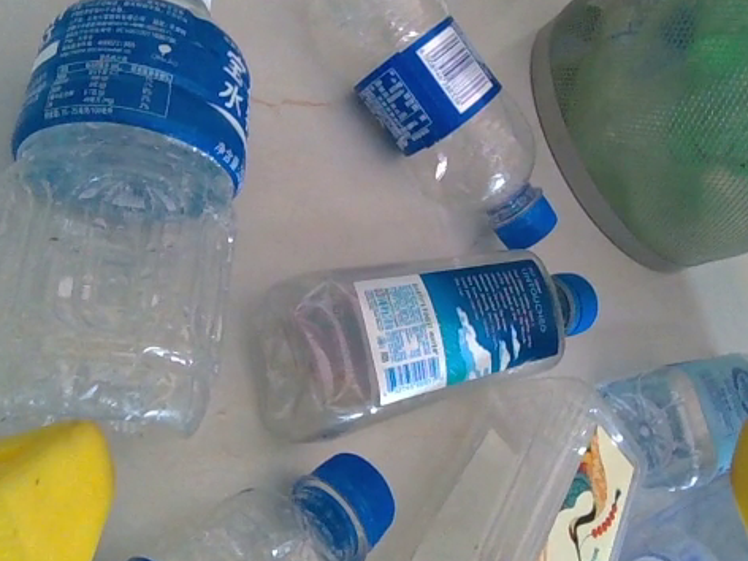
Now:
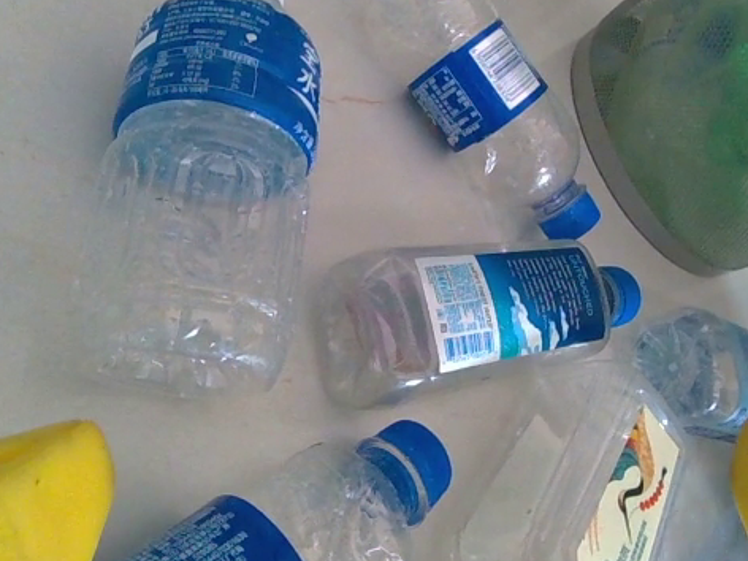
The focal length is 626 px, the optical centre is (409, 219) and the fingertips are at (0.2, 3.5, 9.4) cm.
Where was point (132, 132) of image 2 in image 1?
[26, 160]
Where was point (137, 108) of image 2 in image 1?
[33, 131]
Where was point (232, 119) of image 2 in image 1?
[141, 143]
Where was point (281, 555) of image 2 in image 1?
out of view
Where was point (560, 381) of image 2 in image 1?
[513, 396]
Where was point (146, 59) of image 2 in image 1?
[46, 74]
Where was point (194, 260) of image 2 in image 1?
[93, 308]
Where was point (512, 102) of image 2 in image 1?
[463, 105]
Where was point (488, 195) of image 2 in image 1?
[441, 200]
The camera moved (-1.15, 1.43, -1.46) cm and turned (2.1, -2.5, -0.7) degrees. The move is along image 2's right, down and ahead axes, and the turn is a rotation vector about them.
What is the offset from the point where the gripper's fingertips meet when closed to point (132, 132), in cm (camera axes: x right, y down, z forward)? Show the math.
In image 1: (26, 160)
Lens distortion: small
Without the rotation = (26, 160) rotated by (-2.1, 2.5, 0.7) degrees = (64, 180)
Disparity in x = 64 − 132 = -68 px
Pixels from centre = 64 − 409 = -345 px
Depth = (focal length × move right − pixels from centre × move ahead) ÷ disparity = (626 × (-1.15) − (-345) × (-1.46)) ÷ (-68) = (-719.9 − 503.7) ÷ (-68) = -1223.6 ÷ (-68) = 18.0 cm
Right of the camera = (x − centre x) × depth ÷ focal length = (132 − 409) × 18.0 ÷ 626 = -8.0 cm
Down from the camera = (y − centre y) × depth ÷ focal length = (132 − 219) × 18.0 ÷ 626 = -2.5 cm
From the fingertips = (right, down, depth) − fingertips = (-8.0, -2.5, 18.0) − (0.2, 3.5, 9.4) = (-8.2, -6.0, 8.6) cm
If I closed now, would that point be between the fingertips? no
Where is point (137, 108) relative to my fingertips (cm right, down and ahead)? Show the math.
In image 1: (33, 131)
Lens distortion: small
Without the rotation = (33, 131) rotated by (-2.1, 2.5, 0.7) degrees = (72, 152)
Disparity in x = 72 − 137 = -65 px
Pixels from centre = 72 − 409 = -337 px
Depth = (focal length × move right − pixels from centre × move ahead) ÷ disparity = (626 × (-1.15) − (-337) × (-1.46)) ÷ (-65) = (-719.9 − 492.02) ÷ (-65) = -1211.92 ÷ (-65) = 18.6 cm
Right of the camera = (x − centre x) × depth ÷ focal length = (137 − 409) × 18.6 ÷ 626 = -8.1 cm
Down from the camera = (y − centre y) × depth ÷ focal length = (108 − 219) × 18.6 ÷ 626 = -3.3 cm
From the fingertips = (right, down, depth) − fingertips = (-8.1, -3.3, 18.6) − (0.2, 3.5, 9.4) = (-8.3, -6.8, 9.2) cm
If I closed now, would that point be between the fingertips? no
